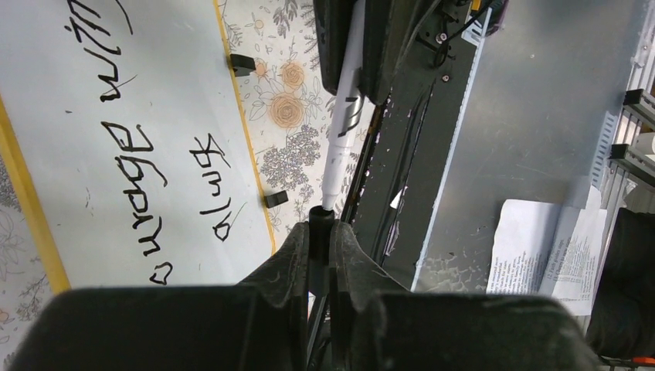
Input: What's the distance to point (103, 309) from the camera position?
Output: about 3.3 centimetres
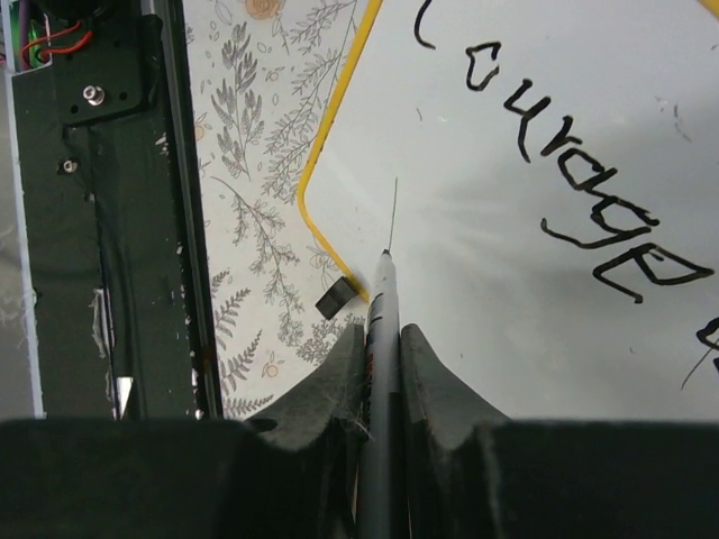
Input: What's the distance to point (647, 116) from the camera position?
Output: about 13.6 centimetres
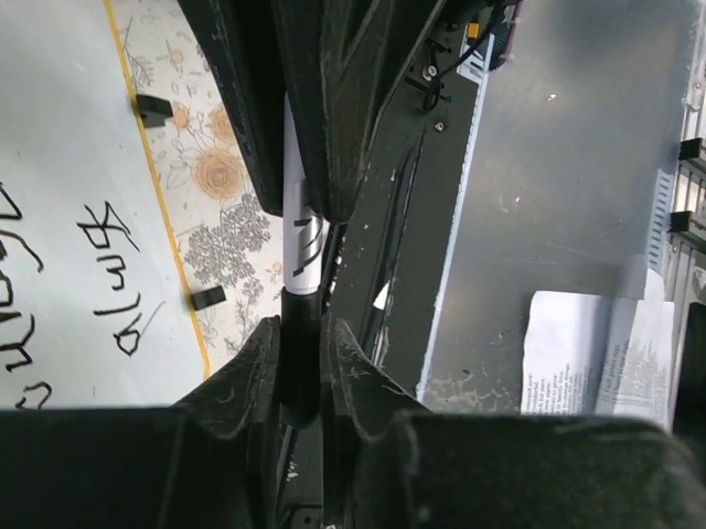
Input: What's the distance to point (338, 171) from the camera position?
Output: about 10.7 centimetres
